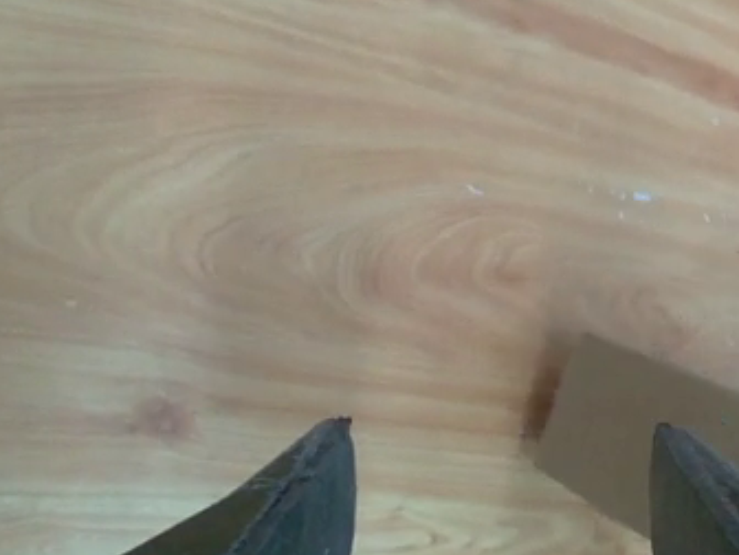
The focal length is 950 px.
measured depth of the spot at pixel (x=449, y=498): 0.318 metres
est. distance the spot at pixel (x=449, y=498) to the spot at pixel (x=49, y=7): 0.188 metres
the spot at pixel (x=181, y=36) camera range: 0.277 metres
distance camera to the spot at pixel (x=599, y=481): 0.311 metres
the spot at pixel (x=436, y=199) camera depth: 0.316 metres
